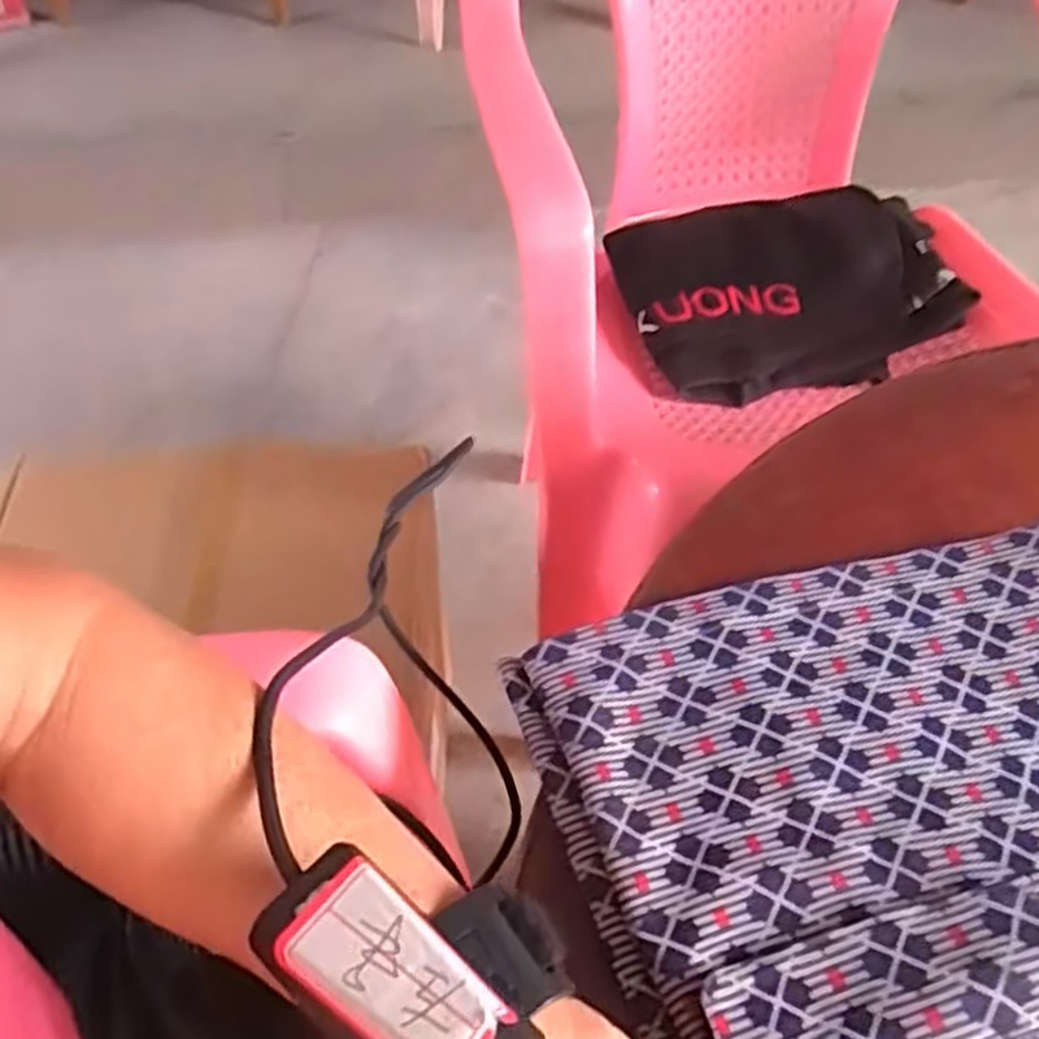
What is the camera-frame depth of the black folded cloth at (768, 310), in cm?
76.1
